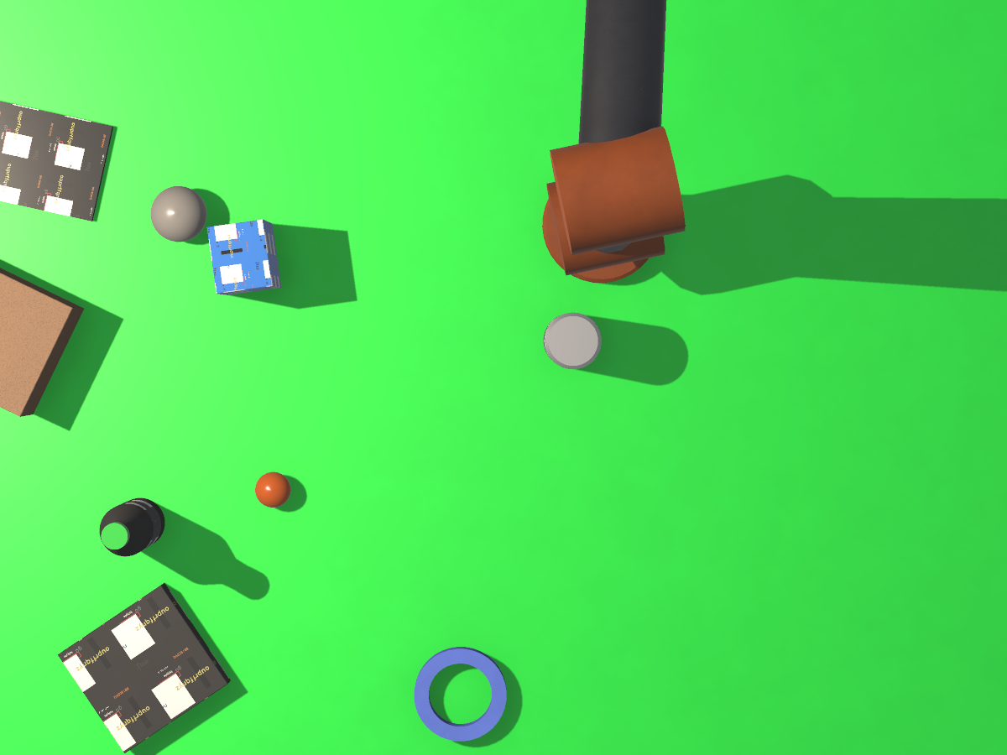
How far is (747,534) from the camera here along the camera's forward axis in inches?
137.47

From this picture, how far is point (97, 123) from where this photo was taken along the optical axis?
347.3 cm

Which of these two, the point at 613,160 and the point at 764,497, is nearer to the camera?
the point at 613,160

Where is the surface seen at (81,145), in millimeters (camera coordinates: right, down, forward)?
(-506, -278, 3473)

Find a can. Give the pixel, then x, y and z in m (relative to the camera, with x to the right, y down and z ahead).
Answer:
(572, 341), at (0.080, -0.042, 3.366)

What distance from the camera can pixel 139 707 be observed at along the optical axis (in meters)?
3.459

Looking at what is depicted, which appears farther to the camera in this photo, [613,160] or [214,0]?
[214,0]

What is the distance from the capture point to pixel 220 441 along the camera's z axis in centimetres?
349.0

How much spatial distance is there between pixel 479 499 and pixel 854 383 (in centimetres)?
47.3

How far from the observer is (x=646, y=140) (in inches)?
112.71

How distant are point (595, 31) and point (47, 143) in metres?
0.836

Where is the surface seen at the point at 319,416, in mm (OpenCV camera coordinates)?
(-222, 47, 3489)

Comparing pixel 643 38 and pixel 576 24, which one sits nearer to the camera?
pixel 643 38

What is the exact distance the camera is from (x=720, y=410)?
3489mm

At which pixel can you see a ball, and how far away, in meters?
(273, 489), 3.448 meters

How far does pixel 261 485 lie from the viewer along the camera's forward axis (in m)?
3.453

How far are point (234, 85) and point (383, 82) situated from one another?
18.0 centimetres

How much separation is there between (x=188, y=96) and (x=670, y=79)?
1.903 ft

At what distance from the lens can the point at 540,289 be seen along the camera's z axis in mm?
3487
